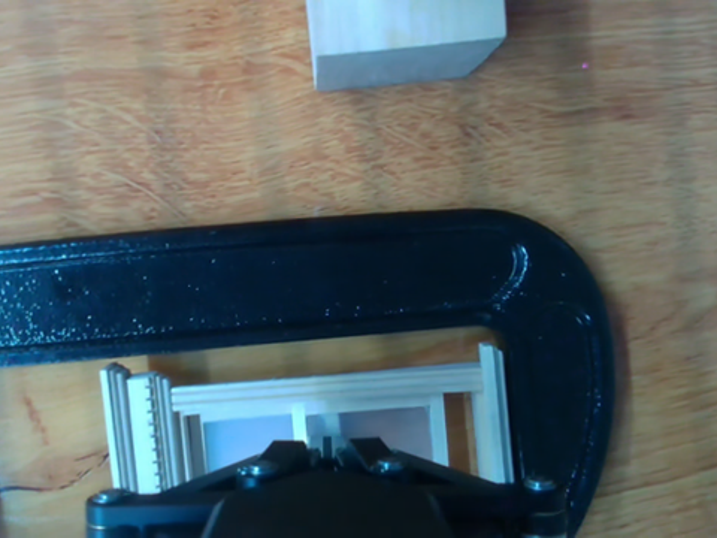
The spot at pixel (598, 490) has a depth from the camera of 27.7 cm.
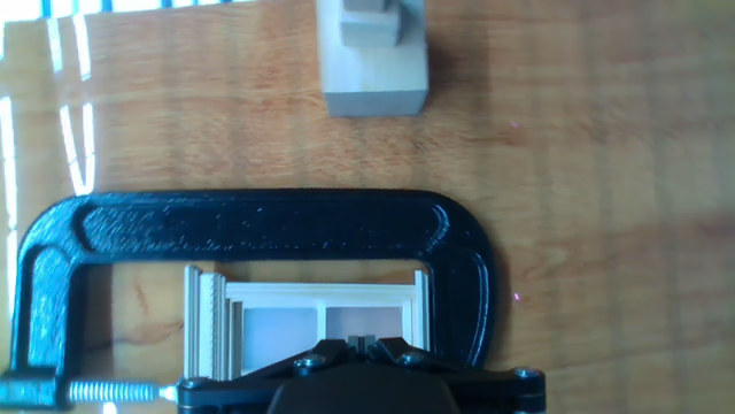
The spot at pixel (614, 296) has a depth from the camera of 34.4 cm.
